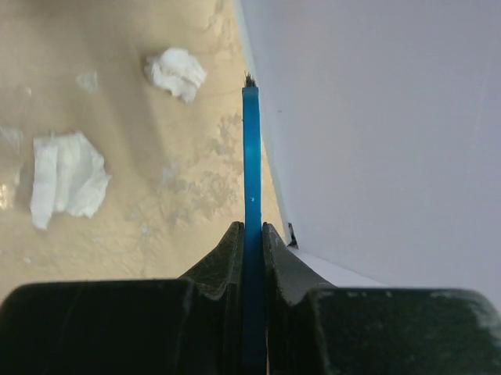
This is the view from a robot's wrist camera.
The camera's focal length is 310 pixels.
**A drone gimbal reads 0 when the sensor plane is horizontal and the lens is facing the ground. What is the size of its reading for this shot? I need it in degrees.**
51 deg

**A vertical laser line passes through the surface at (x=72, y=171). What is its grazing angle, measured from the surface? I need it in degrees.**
84 deg

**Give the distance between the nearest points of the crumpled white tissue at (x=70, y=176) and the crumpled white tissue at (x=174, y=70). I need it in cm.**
7.7 centimetres

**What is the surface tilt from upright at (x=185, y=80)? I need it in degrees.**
42 deg

